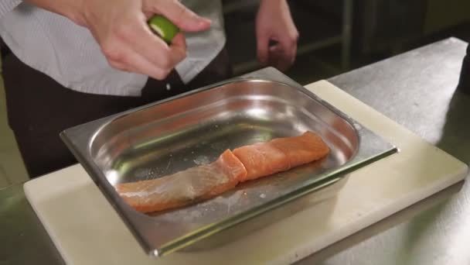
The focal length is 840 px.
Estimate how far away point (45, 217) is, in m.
0.981
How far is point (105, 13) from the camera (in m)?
0.946
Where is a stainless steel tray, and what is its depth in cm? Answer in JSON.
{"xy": [212, 135], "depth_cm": 107.9}
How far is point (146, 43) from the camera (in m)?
0.923
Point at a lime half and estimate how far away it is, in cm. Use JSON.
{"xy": [163, 28], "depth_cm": 94.9}
